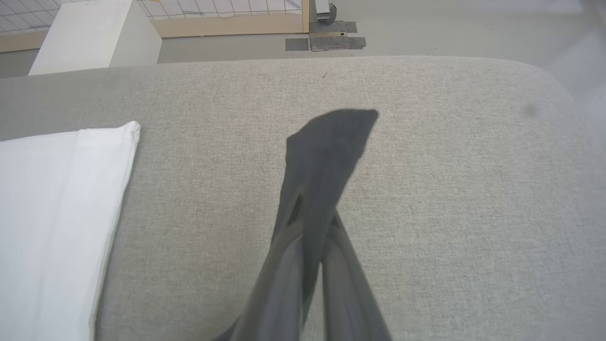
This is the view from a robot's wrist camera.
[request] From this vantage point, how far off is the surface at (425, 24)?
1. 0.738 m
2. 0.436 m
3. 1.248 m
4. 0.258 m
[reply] 1.
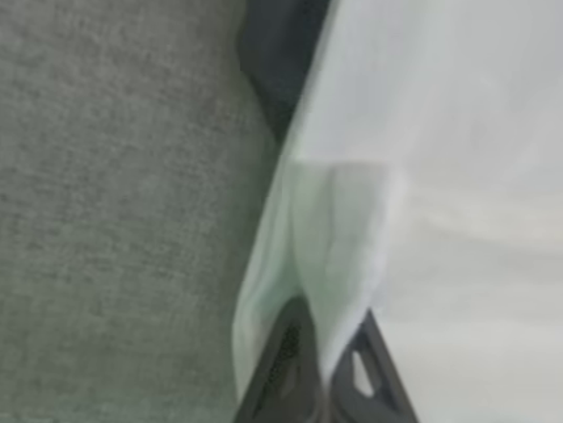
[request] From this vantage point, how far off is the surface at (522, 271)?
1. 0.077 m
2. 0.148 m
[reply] 2.
